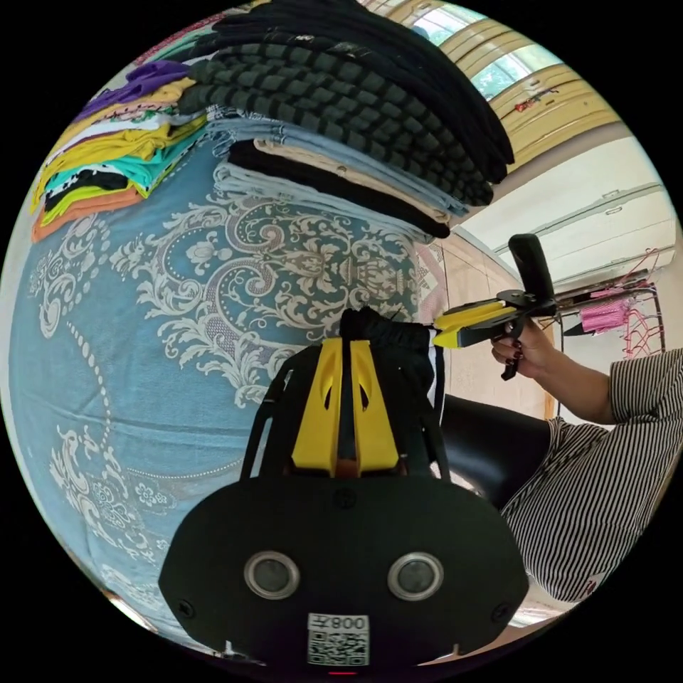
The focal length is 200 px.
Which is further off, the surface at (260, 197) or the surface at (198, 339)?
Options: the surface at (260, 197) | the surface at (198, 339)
the surface at (260, 197)
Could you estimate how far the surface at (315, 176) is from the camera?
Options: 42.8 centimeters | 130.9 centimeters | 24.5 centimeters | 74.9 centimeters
24.5 centimeters
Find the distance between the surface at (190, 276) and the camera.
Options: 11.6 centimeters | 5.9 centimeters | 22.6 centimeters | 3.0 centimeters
22.6 centimeters
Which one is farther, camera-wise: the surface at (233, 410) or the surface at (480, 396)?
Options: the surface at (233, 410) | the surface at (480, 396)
the surface at (480, 396)
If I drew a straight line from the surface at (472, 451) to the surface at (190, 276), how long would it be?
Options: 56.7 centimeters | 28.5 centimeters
56.7 centimeters
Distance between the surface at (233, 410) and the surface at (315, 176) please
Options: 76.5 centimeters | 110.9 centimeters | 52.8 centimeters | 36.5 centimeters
36.5 centimeters
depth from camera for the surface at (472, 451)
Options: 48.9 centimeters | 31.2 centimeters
31.2 centimeters
